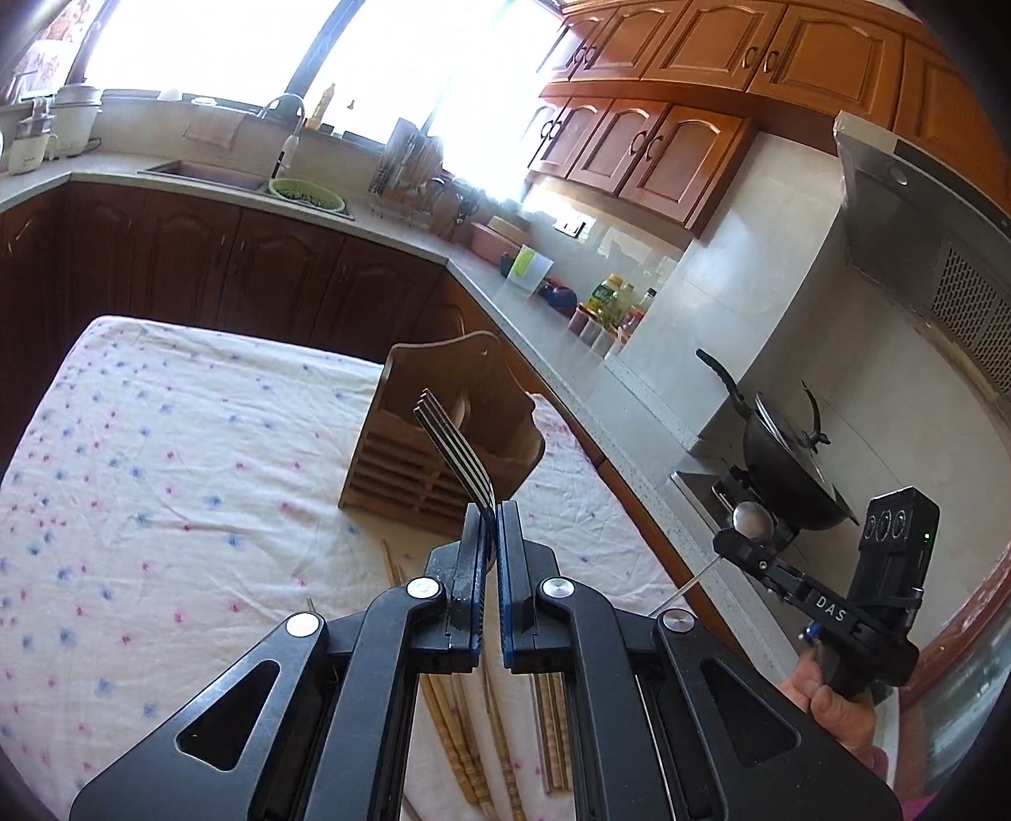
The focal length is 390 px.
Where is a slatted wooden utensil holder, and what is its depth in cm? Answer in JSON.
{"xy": [398, 477], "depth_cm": 32.6}
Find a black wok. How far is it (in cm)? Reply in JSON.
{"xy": [788, 480], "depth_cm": 52.7}
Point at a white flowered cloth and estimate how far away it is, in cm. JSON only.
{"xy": [170, 514], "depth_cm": 22.9}
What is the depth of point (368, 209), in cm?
137.3
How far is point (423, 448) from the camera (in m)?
0.31
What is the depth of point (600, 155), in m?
1.12
